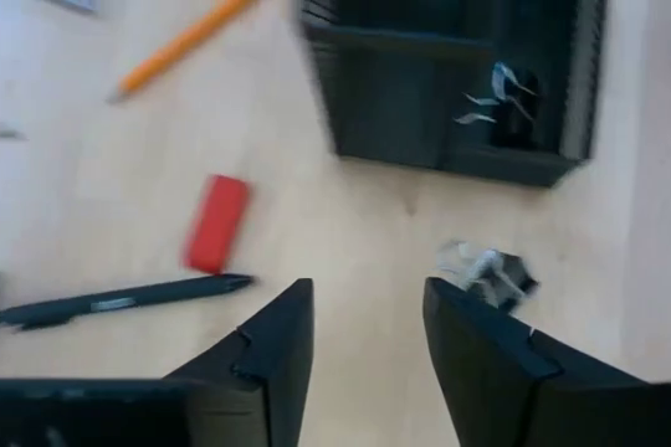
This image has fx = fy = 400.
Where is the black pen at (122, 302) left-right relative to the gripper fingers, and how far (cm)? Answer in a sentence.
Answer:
To line the gripper up with the black pen at (122, 302), it needs to move 11.2 cm to the left.
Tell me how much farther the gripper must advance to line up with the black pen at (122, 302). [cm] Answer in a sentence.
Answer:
Ignoring sideways offset, the black pen at (122, 302) is ahead of the fingertips along the approach axis by 8.0 cm.
